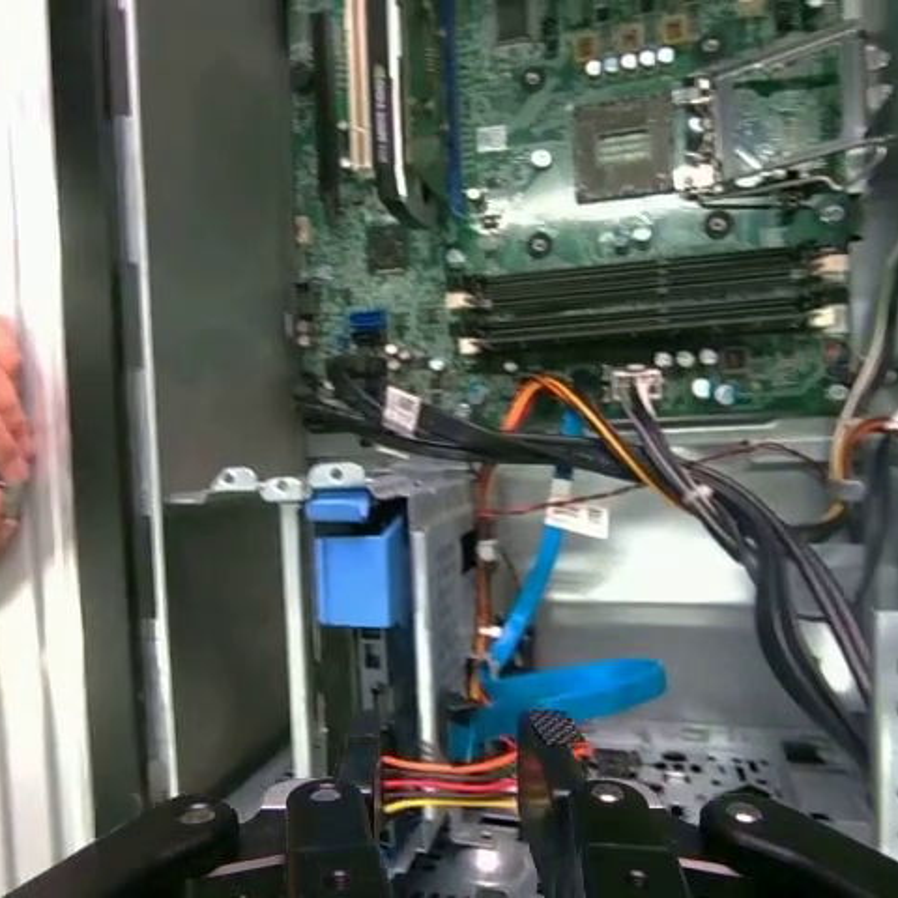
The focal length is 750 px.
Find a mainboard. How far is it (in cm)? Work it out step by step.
Pixel: (519, 206)
Edges: (296, 212), (855, 212)
Span in the image = 855 - 296 = 559 px
True span ≈ 24.9 cm
Distance = focal length * true span / span in the image = 750 * 24.9 / 559 = 33.4 cm
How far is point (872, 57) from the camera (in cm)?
27.1
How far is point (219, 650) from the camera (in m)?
0.287
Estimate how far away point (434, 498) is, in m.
0.245
